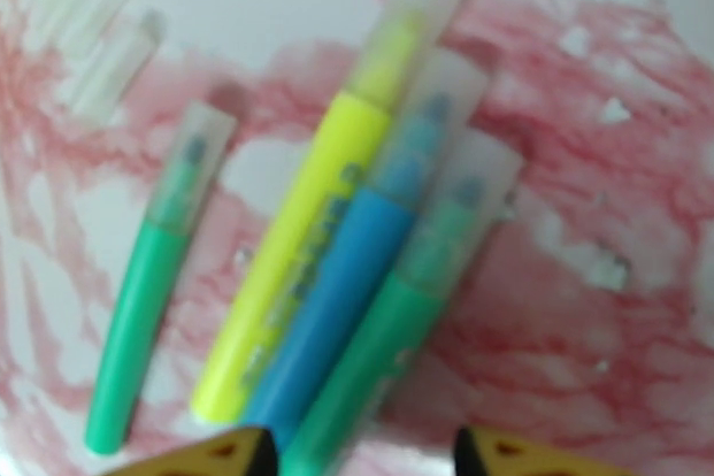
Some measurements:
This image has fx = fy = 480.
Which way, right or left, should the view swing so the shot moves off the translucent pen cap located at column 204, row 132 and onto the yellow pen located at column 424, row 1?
right
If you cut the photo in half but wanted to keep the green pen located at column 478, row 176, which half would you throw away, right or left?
left
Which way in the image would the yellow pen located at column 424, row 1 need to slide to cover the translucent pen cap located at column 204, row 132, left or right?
left
